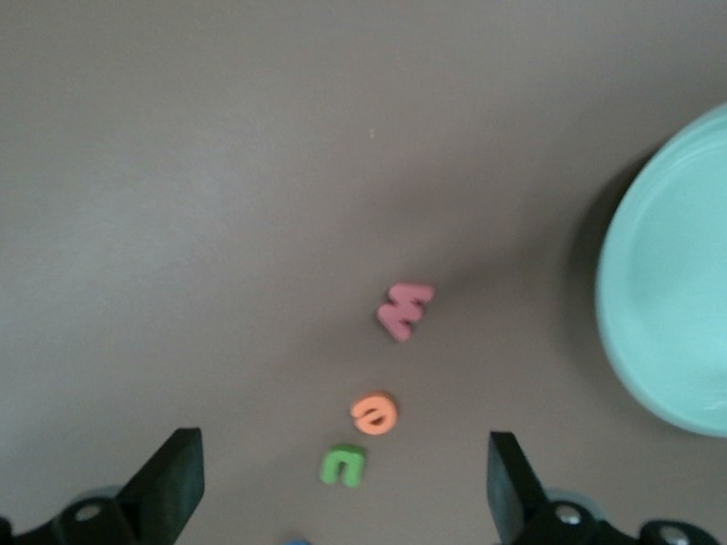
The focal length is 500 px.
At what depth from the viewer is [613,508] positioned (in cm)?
32.8

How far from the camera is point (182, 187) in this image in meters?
0.287

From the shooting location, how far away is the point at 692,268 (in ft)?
0.963

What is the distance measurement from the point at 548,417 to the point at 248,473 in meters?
0.195

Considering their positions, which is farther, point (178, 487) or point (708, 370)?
point (708, 370)

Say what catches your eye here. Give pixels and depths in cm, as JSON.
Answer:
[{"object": "green plate", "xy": [714, 275], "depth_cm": 29.5}]

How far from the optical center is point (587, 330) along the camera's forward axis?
0.305 m

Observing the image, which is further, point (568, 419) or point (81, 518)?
point (568, 419)

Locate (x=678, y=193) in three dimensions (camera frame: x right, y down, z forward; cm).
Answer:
(18.6, -4.7, 28.3)

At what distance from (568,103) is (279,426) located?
26.0cm

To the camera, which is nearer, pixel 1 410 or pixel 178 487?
pixel 178 487

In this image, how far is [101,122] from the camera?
28.1 centimetres

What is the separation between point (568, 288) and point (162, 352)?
25.0 centimetres

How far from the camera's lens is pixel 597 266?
29.7 centimetres

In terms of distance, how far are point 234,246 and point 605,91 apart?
232mm

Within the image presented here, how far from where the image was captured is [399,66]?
0.901 ft

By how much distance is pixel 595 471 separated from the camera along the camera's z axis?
0.323m

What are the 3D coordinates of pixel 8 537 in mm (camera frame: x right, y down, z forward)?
(-74, 55, 107)
